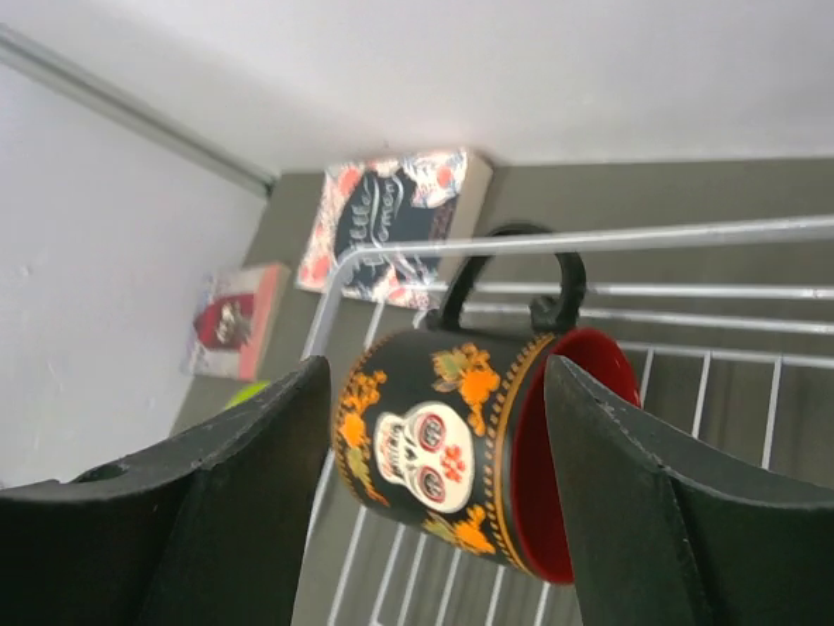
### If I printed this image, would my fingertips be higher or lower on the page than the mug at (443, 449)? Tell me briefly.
In the image, the fingertips appear higher than the mug at (443, 449).

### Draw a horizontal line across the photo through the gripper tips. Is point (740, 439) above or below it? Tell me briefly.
Point (740, 439) appears below the gripper tips in the photo.

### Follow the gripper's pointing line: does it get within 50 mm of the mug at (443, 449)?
Nope.

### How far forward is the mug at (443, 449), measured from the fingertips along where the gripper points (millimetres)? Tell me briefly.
The axial distance from the jaws to the mug at (443, 449) is 11 mm.

